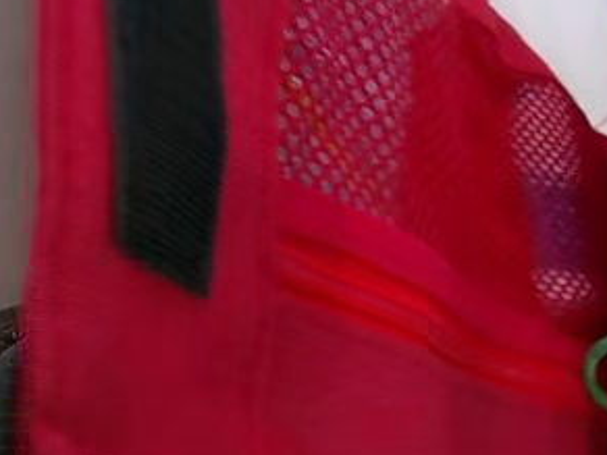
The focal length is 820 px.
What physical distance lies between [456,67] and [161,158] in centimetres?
11.6

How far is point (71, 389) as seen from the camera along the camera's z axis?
3.14 inches

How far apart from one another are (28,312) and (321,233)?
2.18 inches

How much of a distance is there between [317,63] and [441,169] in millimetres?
51

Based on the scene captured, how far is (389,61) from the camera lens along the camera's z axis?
160 millimetres

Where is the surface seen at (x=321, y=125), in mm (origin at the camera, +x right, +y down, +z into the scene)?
(3, -16, 134)

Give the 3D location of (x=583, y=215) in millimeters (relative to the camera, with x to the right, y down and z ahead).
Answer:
(84, -4, 246)

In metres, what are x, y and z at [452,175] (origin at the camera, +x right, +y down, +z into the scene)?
(0.033, -0.011, 0.182)

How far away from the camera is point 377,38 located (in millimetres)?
157

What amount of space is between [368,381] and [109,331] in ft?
0.199

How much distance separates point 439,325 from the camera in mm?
160

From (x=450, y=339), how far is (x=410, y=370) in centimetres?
2.0

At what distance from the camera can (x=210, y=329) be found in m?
0.098

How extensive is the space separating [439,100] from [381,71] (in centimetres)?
2.8

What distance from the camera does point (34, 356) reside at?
0.256 feet

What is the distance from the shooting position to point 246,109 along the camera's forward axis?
0.108 meters

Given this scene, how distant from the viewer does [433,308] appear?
0.158 metres

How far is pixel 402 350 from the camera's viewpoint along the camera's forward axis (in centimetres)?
14.5
